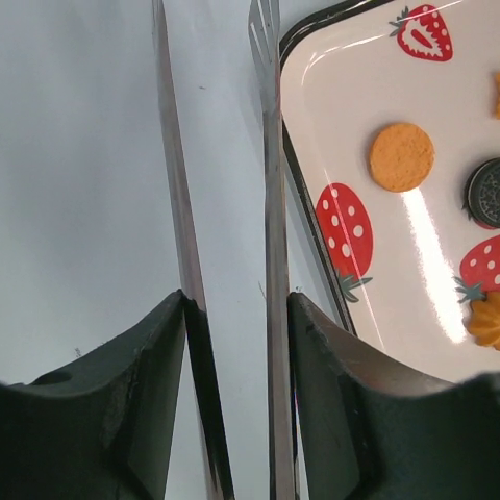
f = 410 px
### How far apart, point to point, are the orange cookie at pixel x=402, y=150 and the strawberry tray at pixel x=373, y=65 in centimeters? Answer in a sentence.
The distance is about 5.7 centimeters.

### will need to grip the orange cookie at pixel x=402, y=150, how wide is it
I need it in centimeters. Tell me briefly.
About 4.1 centimeters.

